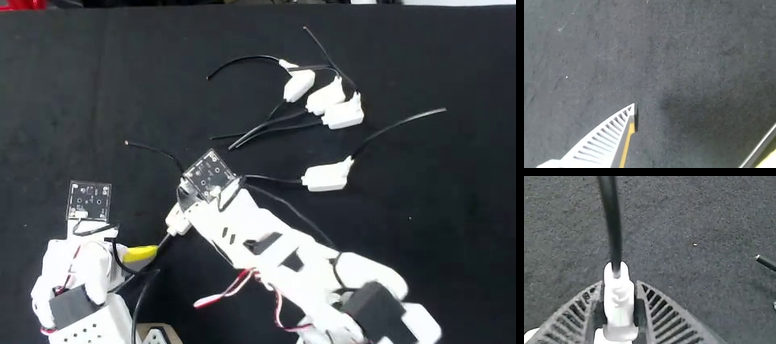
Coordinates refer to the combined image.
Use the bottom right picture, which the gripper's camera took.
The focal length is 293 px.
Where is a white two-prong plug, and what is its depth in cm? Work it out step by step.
Position in the image: (616, 309)
Opposite edges: (604, 302), (634, 300)
Apparent size = √((634 − 604)² + (302 − 300)²) = 30 px
Real size ≈ 1.3 cm
Depth = focal length × real size / apparent size = 293 × 1.3 / 30 = 12.7 cm
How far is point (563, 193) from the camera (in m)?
0.203
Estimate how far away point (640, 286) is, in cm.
12.8
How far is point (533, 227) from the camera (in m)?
0.187
